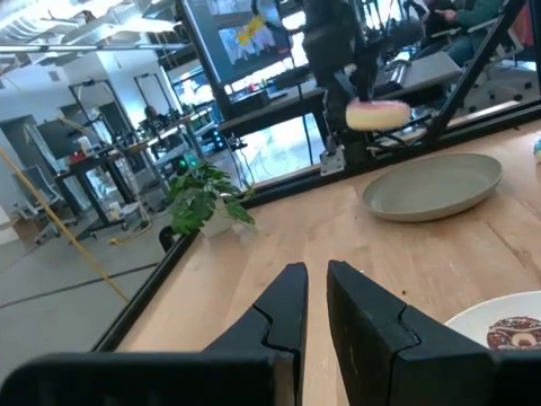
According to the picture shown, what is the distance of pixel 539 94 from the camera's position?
637 millimetres

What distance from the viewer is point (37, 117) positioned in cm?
411.7

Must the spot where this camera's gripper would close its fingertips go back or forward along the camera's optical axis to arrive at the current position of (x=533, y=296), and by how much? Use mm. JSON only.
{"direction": "forward", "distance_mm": 158}

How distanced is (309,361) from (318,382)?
26 millimetres

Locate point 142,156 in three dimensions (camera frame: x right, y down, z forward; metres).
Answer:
(-1.294, -0.472, 3.728)

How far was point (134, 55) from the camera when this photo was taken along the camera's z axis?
421.4 centimetres

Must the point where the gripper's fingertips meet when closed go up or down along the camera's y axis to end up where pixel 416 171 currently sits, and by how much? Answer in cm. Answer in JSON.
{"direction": "up", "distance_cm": 6.9}

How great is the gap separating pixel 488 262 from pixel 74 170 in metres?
3.85

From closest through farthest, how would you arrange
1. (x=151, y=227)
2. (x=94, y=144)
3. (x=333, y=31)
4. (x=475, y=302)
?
(x=475, y=302) → (x=333, y=31) → (x=151, y=227) → (x=94, y=144)

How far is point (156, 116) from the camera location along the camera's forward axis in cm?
411.8

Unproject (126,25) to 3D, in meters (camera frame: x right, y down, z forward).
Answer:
(-1.612, -1.992, 4.124)

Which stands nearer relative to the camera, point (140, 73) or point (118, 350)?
point (118, 350)

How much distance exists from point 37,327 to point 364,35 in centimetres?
273.5

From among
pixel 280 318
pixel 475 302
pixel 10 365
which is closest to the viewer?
pixel 280 318

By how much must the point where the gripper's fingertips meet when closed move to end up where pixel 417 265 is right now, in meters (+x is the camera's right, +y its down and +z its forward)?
(0.142, 0.046, 0.269)

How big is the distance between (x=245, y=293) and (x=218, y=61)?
84.4 cm

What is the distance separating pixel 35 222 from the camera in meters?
4.33

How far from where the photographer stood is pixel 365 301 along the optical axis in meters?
0.08

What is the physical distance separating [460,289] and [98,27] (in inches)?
187.10

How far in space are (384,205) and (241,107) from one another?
0.75m

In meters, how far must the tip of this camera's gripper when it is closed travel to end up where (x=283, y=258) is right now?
0.40

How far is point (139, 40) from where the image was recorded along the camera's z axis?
165.59 inches

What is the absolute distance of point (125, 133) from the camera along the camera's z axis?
157.39 inches

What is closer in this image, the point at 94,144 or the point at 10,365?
the point at 10,365

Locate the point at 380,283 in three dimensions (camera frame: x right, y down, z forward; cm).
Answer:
(11.4, 8.4, 37.5)

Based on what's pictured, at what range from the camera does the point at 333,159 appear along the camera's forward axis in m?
0.71

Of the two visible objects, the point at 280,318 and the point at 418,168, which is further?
the point at 418,168
